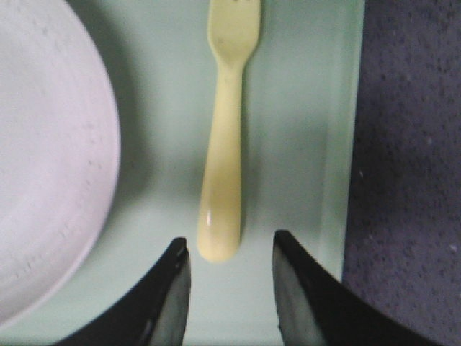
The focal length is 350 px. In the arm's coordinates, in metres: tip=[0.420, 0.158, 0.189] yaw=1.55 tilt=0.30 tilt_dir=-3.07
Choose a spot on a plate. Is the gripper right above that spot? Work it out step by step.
Plate: pixel (60, 137)
Going straight down, the gripper lands at: (239, 219)
Offset right in the image ~ -0.086 m
Offset up in the image ~ 0.044 m
Image right, in the arm's axes = (cos(yaw), sin(yaw)) = (cos(1.55), sin(1.55)) = (0.021, 1.000)
Image up, in the arm's axes = (-sin(yaw), cos(yaw)) = (-1.000, 0.021)
Move = offset right * image right + offset up * image up = -0.086 * (0.021, 1.000) + 0.044 * (-1.000, 0.021) = (-0.046, -0.085) m
Goal = tip + move = (0.420, 0.158) + (-0.046, -0.085) = (0.374, 0.073) m
Distance to move = sqrt((-0.046)**2 + (-0.085)**2) = 0.097 m
Lined up (within 0.02 m)? 0.097 >= 0.02, so no
